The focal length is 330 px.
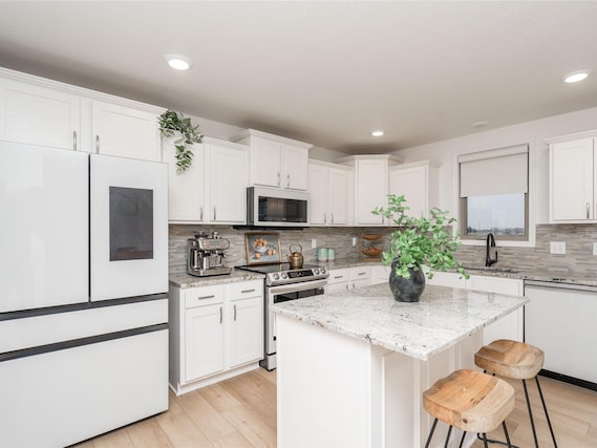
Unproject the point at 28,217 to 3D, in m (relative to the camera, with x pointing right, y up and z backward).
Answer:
(-1.55, 0.04, -1.95)

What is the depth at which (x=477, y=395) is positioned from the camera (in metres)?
1.32

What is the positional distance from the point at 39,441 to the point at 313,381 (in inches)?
66.7

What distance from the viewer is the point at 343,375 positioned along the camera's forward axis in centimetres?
148

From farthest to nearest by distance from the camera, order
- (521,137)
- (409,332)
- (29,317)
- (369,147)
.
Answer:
(369,147) > (521,137) > (29,317) > (409,332)

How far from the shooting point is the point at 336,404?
1521mm

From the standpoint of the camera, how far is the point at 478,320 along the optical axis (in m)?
1.51

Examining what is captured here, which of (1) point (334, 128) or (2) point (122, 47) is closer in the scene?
(2) point (122, 47)

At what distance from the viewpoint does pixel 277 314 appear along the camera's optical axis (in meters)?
1.81

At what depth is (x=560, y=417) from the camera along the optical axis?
2.29 m

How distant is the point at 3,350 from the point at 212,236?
1656mm

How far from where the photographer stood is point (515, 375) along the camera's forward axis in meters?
1.62

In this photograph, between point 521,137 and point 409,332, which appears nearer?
point 409,332

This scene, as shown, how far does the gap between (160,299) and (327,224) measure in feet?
7.79

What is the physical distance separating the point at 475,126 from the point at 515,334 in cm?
222

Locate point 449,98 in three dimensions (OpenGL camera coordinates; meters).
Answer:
(1.33, 1.10, -2.83)

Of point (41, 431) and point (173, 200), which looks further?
point (173, 200)

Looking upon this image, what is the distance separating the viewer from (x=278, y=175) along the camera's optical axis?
11.9 ft

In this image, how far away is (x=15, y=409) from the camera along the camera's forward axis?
1914 millimetres

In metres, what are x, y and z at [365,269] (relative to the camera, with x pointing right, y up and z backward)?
(0.88, -0.59, -4.24)

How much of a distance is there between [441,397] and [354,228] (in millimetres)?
3755

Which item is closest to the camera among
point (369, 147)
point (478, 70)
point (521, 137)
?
point (478, 70)

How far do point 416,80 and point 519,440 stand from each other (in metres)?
2.58
